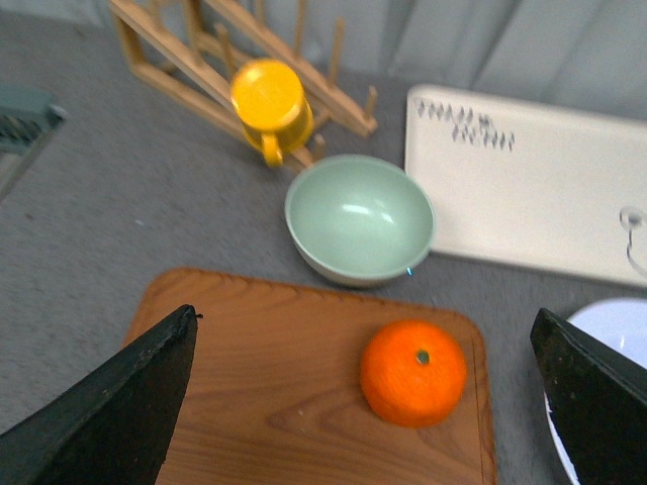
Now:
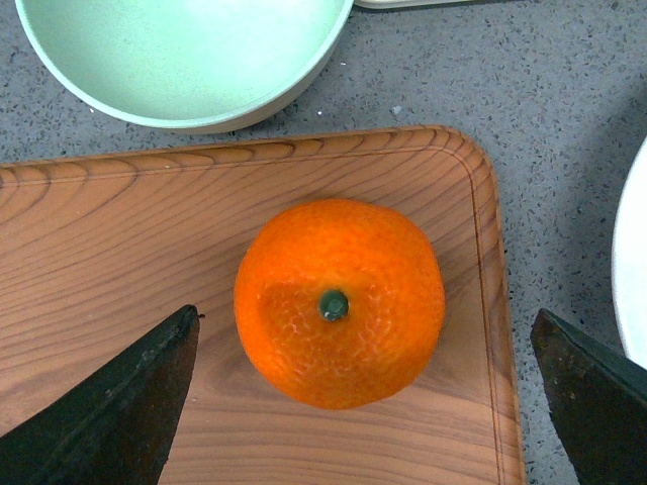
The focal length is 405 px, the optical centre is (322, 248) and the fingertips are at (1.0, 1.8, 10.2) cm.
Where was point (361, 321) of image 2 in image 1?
[434, 366]
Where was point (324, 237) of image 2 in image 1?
[418, 330]
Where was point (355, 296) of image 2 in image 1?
[432, 355]
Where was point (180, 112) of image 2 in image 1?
[333, 264]
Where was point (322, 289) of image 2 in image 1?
[417, 349]
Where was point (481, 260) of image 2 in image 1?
[477, 384]
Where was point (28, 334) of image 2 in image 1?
[210, 366]
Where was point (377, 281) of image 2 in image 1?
[442, 351]
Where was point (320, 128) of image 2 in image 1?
[396, 298]
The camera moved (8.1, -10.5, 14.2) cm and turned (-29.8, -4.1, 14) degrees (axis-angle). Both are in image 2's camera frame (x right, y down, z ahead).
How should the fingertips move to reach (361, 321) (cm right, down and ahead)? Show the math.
Match in image 1: (434, 366)
Lens distortion: small
With the camera's turn undone = (434, 366) rotated by (29.8, 4.1, -14) degrees = (466, 117)
Disparity in y = 117 - 321 = -204 px
Pixels from centre = 117 - 248 = -131 px
Depth = (focal length * move down - pixels from centre * move ahead) / disparity = (405 * (-10.5) - (-131) * 14.2) / (-204) = (-4252.5 - (-1860.2)) / (-204) = -2392.3 / (-204) = 11.7 cm
Right of the camera = (x - centre x) * depth / focal length = (361 - 322) * 11.7 / 405 = 1.1 cm
Down from the camera = (y - centre y) * depth / focal length = (321 - 248) * 11.7 / 405 = 2.1 cm
Offset = (right, down, depth) - fingertips = (1.1, 2.1, 11.7) - (1.0, 1.8, 10.2) = (0.1, 0.3, 1.5) cm
Between the fingers? maybe
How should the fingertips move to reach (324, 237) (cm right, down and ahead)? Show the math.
Match in image 1: (418, 330)
Lens distortion: small
With the camera's turn undone = (418, 330) rotated by (29.8, 4.1, -14) degrees = (446, 83)
Disparity in y = 83 - 237 = -154 px
Pixels from centre = 83 - 248 = -165 px
Depth = (focal length * move down - pixels from centre * move ahead) / disparity = (405 * (-10.5) - (-165) * 14.2) / (-154) = (-4252.5 - (-2343)) / (-154) = -1909.5 / (-154) = 12.4 cm
Right of the camera = (x - centre x) * depth / focal length = (324 - 322) * 12.4 / 405 = 0.1 cm
Down from the camera = (y - centre y) * depth / focal length = (237 - 248) * 12.4 / 405 = -0.3 cm
Offset = (right, down, depth) - fingertips = (0.1, -0.3, 12.4) - (1.0, 1.8, 10.2) = (-0.9, -2.1, 2.2) cm
Between the fingers? no
